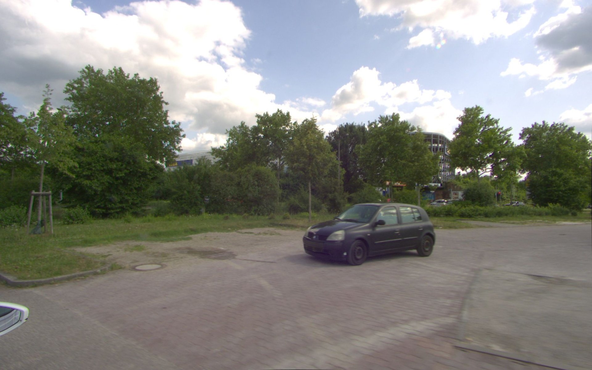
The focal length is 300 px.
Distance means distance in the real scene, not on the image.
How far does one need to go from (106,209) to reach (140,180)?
272 centimetres

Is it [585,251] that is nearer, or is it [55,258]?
[55,258]

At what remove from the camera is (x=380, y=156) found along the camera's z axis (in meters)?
36.0

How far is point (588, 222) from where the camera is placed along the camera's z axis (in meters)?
23.8

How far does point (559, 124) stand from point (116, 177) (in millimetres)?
57788

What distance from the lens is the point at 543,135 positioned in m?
46.8

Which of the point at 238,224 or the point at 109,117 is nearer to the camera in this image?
the point at 238,224

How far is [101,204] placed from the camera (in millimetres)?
18927

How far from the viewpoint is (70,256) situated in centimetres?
683

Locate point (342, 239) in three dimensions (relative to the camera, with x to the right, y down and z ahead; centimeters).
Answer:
(103, 104, 675)

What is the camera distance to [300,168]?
16.9 meters

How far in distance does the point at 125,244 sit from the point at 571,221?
31.4 metres

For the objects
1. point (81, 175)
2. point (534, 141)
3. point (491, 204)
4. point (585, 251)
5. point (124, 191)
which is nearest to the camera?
point (585, 251)

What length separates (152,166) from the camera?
21.3 meters

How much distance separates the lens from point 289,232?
1328 cm

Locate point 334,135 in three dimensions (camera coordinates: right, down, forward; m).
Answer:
(8.53, -11.91, 67.54)

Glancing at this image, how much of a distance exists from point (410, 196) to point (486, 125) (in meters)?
23.9

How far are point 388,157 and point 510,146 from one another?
71.1ft

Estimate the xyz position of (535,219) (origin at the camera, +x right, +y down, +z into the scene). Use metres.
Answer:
(19.79, 2.29, 25.01)

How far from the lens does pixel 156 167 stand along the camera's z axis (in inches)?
862

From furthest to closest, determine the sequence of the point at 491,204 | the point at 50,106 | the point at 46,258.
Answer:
the point at 491,204 → the point at 50,106 → the point at 46,258

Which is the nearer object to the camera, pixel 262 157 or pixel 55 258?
pixel 55 258

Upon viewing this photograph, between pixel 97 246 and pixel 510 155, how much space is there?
46984mm
